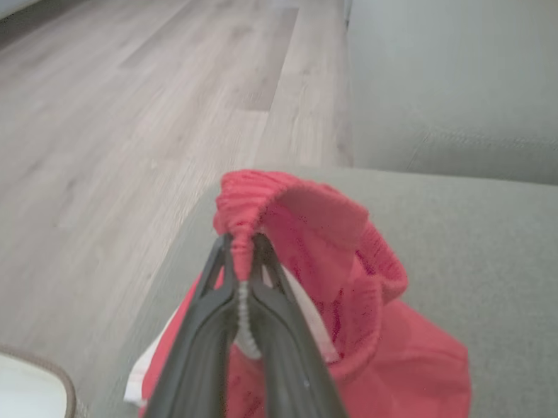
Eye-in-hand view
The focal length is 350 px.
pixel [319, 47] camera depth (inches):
63.9
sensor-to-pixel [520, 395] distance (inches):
8.4
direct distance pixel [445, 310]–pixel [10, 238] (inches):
36.7
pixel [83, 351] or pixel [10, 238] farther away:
pixel [10, 238]
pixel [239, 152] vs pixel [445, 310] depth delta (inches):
30.2
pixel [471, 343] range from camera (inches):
9.4
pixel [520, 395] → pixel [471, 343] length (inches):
1.5
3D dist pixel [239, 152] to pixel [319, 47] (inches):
34.8
